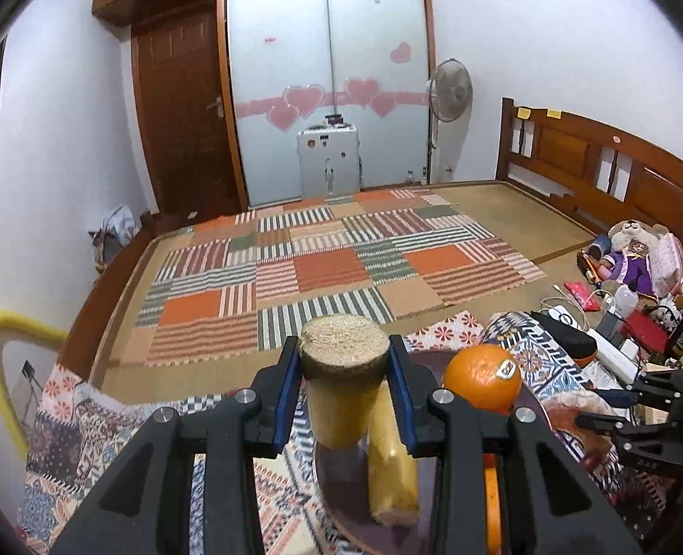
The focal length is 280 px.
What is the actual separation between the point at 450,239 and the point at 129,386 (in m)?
0.988

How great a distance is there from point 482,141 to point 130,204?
2.736m

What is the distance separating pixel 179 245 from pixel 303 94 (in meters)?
1.348

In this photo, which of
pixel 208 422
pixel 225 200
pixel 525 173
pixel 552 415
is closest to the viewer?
pixel 208 422

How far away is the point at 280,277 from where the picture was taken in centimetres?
74.2

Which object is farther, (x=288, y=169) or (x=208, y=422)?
(x=288, y=169)

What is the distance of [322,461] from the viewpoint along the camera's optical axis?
0.176m

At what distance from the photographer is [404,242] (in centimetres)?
85.3

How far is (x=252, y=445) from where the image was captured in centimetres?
6.4

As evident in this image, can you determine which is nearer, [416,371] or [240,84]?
[416,371]

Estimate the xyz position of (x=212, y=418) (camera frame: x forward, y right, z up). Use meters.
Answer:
(0.066, -0.037, -0.040)

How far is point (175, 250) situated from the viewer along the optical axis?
93.2cm

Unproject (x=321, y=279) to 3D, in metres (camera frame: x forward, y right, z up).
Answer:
(0.725, -0.052, -0.004)

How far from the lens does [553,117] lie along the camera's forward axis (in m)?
0.897

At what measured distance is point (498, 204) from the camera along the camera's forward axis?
1114 mm

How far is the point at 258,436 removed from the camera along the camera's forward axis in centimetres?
6.5

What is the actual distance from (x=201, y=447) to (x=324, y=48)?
2119 millimetres

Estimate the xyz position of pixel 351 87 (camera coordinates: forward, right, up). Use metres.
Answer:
(1.641, 0.063, 1.339)

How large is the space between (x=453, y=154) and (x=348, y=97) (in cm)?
87.8

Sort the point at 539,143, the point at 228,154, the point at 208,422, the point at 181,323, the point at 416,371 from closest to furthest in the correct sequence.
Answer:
the point at 208,422
the point at 416,371
the point at 181,323
the point at 539,143
the point at 228,154

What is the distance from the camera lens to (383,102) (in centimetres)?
174.9

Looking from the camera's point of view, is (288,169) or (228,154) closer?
(288,169)

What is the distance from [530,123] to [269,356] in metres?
1.599
